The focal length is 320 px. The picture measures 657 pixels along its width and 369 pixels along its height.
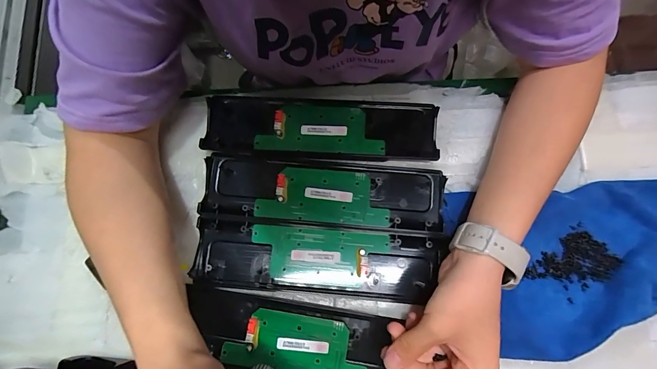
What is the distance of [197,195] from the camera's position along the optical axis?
0.34 meters

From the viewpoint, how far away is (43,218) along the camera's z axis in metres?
0.34

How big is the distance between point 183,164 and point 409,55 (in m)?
0.26

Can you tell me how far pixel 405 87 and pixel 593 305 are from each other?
29.0 cm

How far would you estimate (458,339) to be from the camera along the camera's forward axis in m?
0.24

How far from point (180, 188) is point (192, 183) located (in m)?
0.01

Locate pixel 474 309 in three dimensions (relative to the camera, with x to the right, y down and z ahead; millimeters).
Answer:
(110, 94, 241)

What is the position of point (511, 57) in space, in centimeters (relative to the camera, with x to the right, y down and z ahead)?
(45.5, -31.6, 79.8)

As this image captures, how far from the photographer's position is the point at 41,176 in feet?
1.14

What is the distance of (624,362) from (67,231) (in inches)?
22.40

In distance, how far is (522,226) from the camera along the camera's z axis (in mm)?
261

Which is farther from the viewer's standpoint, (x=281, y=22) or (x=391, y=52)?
(x=391, y=52)

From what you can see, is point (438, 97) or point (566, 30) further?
point (438, 97)

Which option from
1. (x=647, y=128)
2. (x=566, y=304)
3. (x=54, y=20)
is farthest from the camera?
(x=647, y=128)

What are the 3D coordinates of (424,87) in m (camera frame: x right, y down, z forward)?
(0.109, -0.110, 0.366)

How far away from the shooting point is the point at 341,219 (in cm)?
33.0

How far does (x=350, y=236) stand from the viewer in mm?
325

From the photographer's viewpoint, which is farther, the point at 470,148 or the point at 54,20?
the point at 470,148

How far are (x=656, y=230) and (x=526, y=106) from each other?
0.620 ft

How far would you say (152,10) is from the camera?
9.16 inches

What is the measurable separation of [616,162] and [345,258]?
0.31m

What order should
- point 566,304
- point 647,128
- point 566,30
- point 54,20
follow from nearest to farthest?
point 54,20, point 566,30, point 566,304, point 647,128

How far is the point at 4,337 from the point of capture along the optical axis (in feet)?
1.04
